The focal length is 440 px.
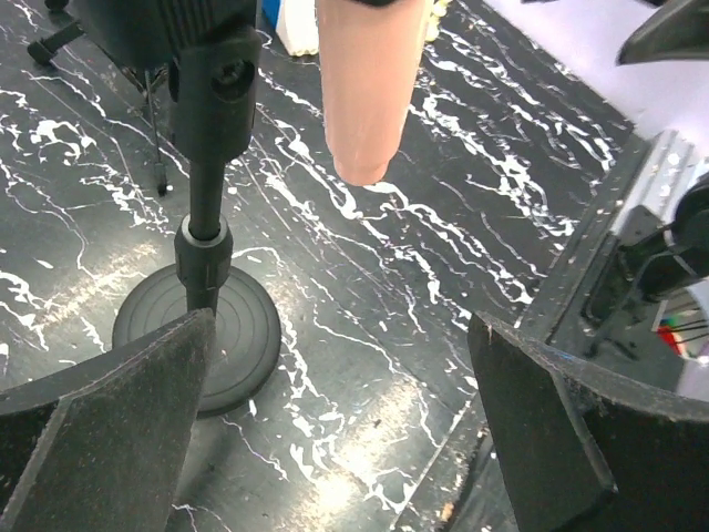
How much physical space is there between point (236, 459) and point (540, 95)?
1.791 feet

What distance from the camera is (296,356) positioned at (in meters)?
0.316

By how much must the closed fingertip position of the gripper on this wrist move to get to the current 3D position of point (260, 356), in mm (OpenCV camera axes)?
(-56, 41, 146)

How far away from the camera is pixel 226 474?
0.886ft

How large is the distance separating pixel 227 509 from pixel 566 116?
57.1cm

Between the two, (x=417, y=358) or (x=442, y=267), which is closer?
(x=417, y=358)

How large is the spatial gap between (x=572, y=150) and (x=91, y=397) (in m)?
0.574

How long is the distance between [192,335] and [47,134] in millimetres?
300

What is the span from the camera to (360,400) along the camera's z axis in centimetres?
31.6

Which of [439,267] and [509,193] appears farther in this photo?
[509,193]

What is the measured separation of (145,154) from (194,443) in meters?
0.227

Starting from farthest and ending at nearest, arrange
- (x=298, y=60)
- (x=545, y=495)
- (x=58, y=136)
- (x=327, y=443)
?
1. (x=298, y=60)
2. (x=58, y=136)
3. (x=327, y=443)
4. (x=545, y=495)

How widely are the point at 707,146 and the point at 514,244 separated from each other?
1.337 feet

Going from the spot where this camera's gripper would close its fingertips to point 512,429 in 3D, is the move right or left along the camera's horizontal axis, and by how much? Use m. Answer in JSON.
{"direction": "right", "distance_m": 0.045}

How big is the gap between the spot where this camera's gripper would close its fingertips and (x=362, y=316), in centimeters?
19.7

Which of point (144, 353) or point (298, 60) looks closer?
point (144, 353)

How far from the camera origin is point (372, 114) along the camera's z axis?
0.148m

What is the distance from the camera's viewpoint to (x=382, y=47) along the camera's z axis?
0.123m

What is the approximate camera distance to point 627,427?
6.7 centimetres

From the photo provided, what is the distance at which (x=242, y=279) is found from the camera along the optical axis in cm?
31.7

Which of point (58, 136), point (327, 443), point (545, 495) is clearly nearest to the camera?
point (545, 495)

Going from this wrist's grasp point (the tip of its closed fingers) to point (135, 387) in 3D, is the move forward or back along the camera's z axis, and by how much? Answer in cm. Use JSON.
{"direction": "back", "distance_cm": 5.4}

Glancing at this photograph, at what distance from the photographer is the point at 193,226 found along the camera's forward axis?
0.539 feet

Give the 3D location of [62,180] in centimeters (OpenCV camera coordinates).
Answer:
(-21.1, -6.7, 32.0)

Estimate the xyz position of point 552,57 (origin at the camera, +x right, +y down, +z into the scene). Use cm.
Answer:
(28.9, -29.9, 60.3)

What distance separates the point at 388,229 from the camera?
1.276ft

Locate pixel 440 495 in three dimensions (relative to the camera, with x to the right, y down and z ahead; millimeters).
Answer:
(67, 162, 308)
